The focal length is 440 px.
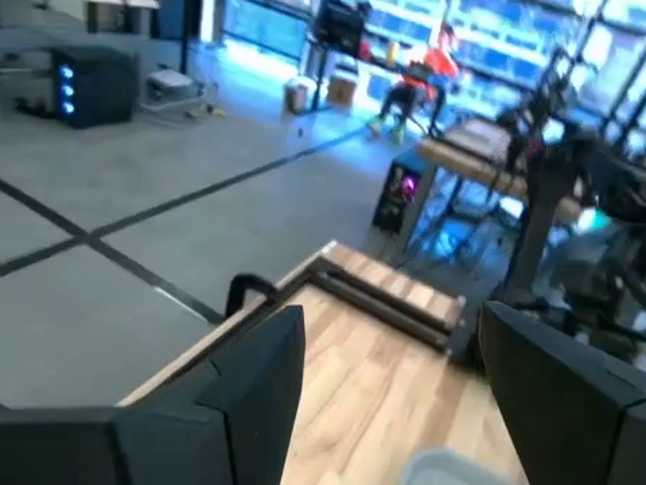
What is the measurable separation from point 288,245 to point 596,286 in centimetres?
227.1

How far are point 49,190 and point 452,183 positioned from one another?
2.511m

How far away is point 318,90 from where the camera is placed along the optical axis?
485.9 cm

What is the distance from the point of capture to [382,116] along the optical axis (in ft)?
14.781

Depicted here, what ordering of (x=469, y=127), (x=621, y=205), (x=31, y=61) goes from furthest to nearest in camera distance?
(x=31, y=61) → (x=469, y=127) → (x=621, y=205)

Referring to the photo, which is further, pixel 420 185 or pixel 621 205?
pixel 420 185

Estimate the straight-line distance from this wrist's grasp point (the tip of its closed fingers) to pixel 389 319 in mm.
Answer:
765

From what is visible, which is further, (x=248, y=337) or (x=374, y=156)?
(x=374, y=156)

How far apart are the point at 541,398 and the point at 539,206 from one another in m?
0.704

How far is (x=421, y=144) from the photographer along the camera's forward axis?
80.43 inches

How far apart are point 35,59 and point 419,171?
291.3 centimetres

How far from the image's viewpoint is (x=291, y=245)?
104.08 inches

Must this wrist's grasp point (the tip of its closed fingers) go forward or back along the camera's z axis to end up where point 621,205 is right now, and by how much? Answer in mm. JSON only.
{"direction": "forward", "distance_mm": 356}

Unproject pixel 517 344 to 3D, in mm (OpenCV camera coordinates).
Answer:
(38, 20, 83)

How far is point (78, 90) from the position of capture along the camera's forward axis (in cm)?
320.7

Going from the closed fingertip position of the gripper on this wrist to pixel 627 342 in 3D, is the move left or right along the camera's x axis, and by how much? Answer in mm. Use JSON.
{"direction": "right", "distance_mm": 281}

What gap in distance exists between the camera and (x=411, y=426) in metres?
0.660

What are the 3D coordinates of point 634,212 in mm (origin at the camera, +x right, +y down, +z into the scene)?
(337, -33, 446)

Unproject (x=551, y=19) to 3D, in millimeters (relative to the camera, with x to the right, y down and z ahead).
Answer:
(2103, -2054, 3870)

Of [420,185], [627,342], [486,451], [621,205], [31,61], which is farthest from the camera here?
[31,61]

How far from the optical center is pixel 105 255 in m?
2.187

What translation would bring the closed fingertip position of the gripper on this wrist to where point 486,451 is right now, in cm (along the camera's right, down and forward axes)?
(23.4, 30.2, 53.9)

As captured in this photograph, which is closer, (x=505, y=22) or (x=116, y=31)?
(x=116, y=31)

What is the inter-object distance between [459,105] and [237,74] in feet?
8.683

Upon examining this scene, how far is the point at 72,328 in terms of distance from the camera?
1.763 m

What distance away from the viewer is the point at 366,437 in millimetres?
626

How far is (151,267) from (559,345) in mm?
2285
